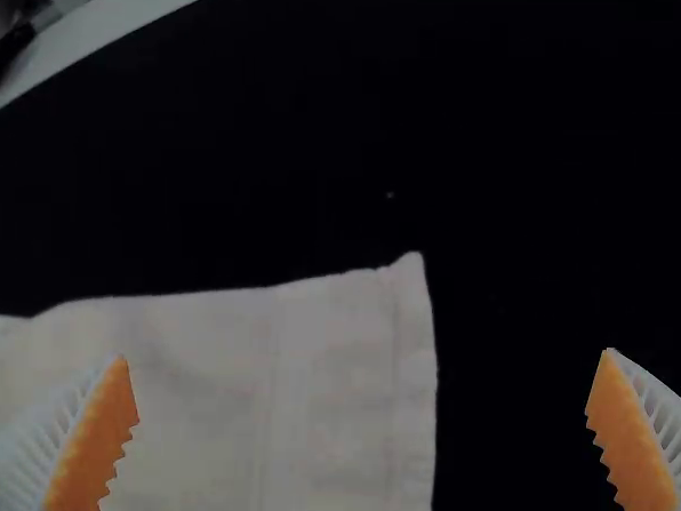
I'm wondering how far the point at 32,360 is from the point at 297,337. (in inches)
They're about 8.5 in apart.
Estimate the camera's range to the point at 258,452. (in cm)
Around 29.8 cm.
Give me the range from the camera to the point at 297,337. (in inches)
Estimated at 12.9 in.
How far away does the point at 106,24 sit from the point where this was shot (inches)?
29.6 in.
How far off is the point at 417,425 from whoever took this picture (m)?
Maybe 0.275 m.
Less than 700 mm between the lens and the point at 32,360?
yes
